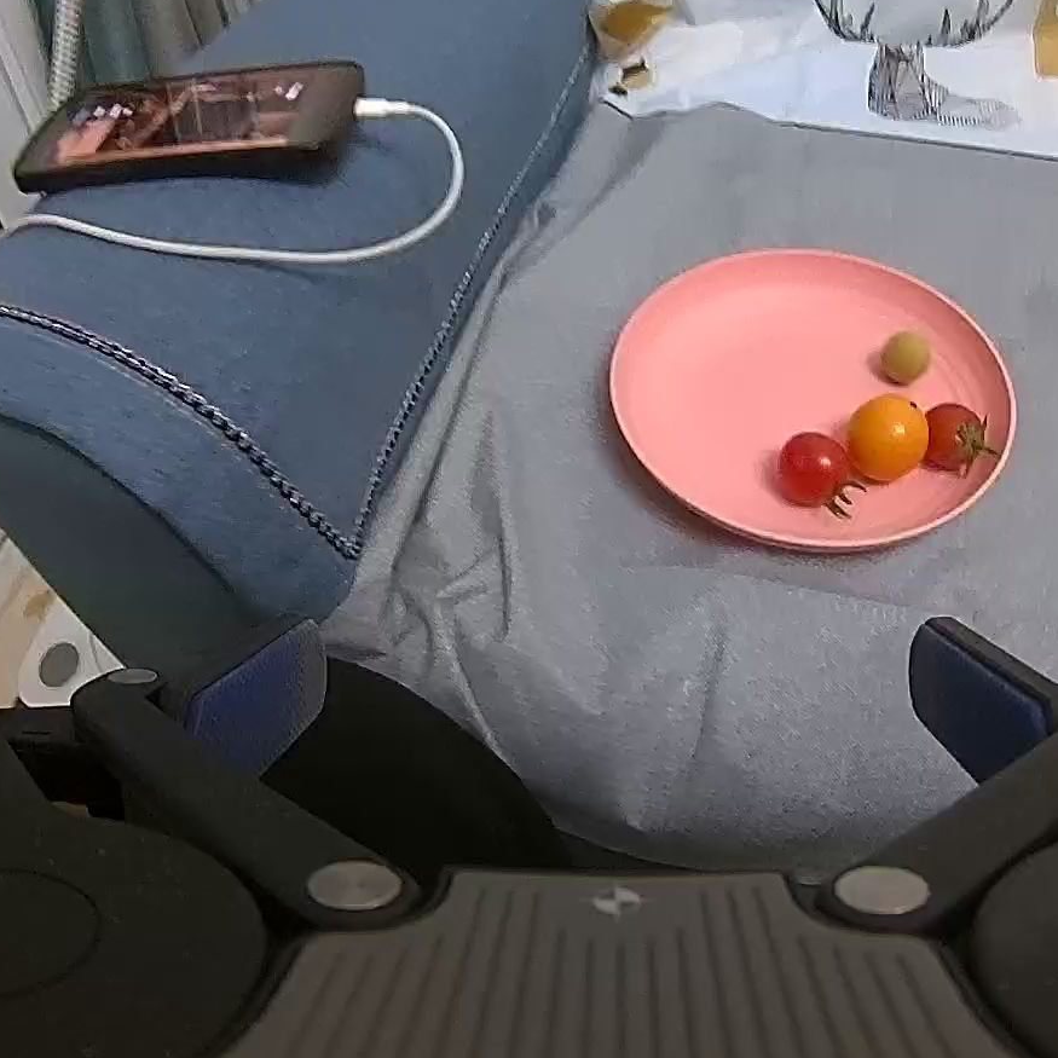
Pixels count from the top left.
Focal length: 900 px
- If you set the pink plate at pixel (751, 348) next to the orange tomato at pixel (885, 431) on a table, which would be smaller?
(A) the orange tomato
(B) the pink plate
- A
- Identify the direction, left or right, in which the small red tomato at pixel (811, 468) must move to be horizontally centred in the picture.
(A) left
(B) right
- A
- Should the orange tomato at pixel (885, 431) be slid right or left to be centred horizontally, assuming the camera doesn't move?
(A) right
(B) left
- B
